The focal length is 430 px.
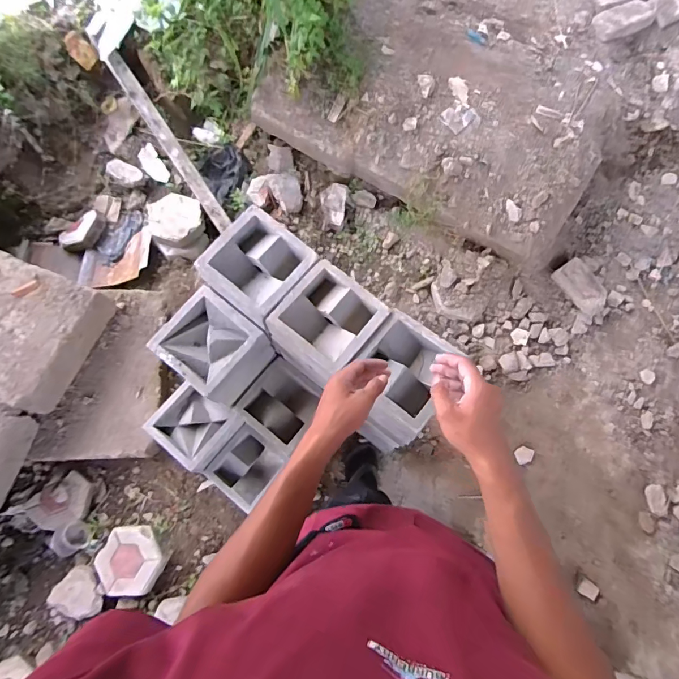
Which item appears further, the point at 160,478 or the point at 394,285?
the point at 394,285

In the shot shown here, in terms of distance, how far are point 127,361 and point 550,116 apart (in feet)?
5.576

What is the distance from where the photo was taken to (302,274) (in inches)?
37.82

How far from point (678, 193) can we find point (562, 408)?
3.072 feet

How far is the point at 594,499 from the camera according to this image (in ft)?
4.809

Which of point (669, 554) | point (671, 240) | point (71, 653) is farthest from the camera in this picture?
point (671, 240)

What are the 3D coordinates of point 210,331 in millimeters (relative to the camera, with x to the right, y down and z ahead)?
(-315, -20, 1051)

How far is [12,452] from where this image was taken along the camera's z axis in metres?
1.294

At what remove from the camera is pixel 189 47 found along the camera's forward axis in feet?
4.983

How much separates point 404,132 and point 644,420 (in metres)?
1.314

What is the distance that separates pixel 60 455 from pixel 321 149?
1.369 meters

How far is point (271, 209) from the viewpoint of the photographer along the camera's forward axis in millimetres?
1773

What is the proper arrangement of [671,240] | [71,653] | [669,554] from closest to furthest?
[71,653] < [669,554] < [671,240]

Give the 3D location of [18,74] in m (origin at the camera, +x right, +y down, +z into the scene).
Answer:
(-1.177, -0.970, 1.576)

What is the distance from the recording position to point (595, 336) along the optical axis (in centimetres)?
160.1

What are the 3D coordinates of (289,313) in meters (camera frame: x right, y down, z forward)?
(-0.109, -0.058, 0.947)

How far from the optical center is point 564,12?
63.96 inches

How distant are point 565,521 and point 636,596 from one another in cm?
27.9

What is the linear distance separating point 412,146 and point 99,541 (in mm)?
1696

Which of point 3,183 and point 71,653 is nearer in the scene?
point 71,653

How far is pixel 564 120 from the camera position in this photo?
1.484m

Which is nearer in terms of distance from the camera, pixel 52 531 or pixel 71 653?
pixel 71 653

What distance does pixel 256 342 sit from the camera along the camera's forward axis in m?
1.032
